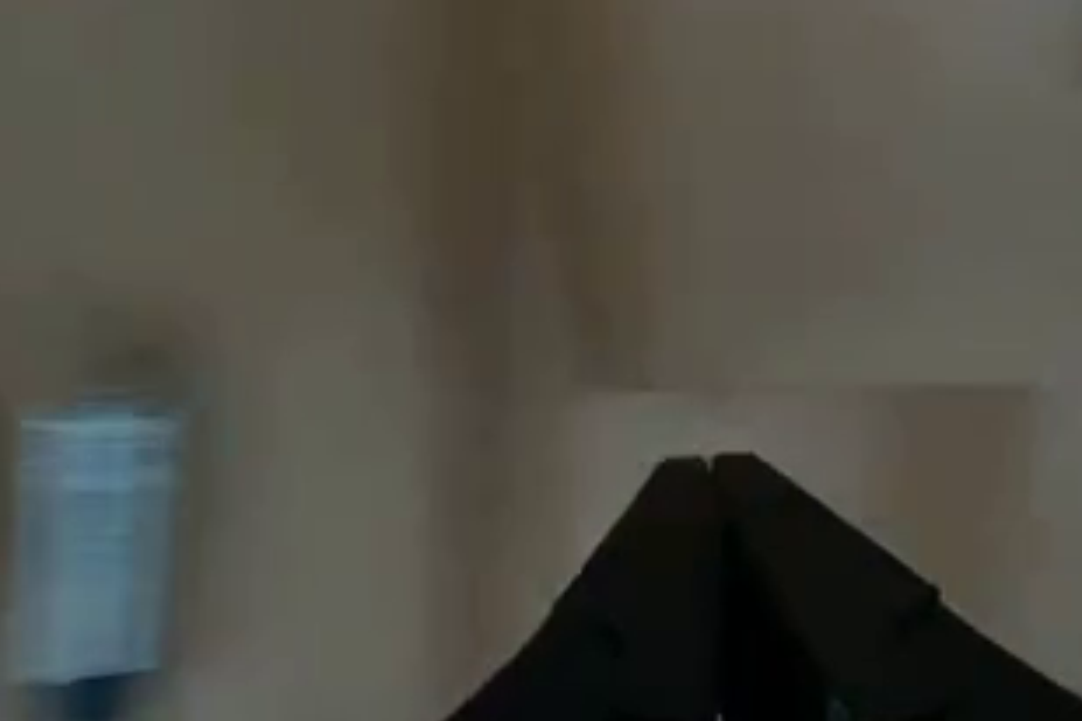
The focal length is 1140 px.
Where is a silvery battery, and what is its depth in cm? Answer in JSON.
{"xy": [96, 488], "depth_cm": 12.4}
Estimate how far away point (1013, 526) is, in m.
0.121
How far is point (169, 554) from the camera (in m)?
0.127
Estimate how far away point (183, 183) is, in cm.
10.8
